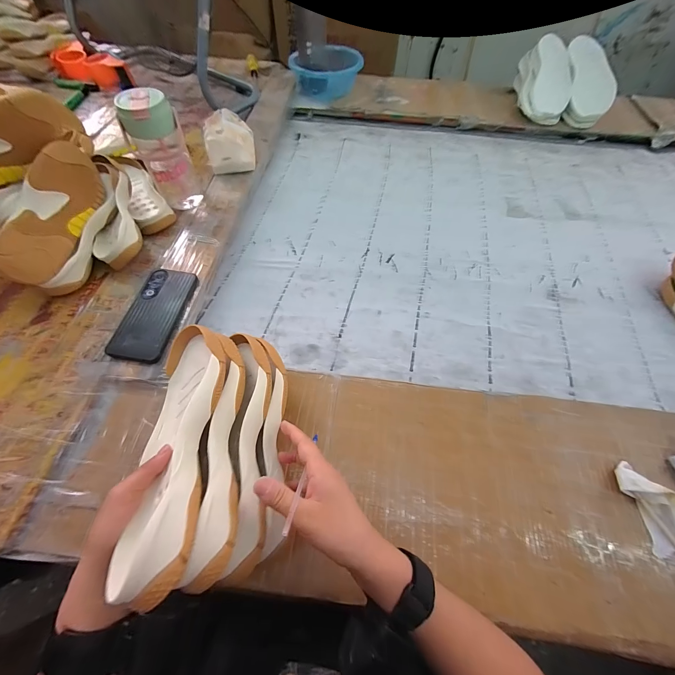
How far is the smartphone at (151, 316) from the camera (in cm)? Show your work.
Edge pixels: (177, 271), (129, 361)
Actual size across the view: about 16.2 cm
Apparent size = sqrt((177 - 129)^2 + (361 - 271)^2) = 102 px
Focal length: about 300 px
Distance from the camera = focal length * actual size / apparent size = 300 * 16.2 / 102 = 47.6 cm
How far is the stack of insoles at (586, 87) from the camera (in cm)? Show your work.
Edge pixels: (590, 36), (583, 129)
Actual size across the view: about 26.8 cm
Apparent size = sqrt((590 - 583)^2 + (129 - 36)^2) = 93 px
Distance from the camera = focal length * actual size / apparent size = 300 * 26.8 / 93 = 86.5 cm
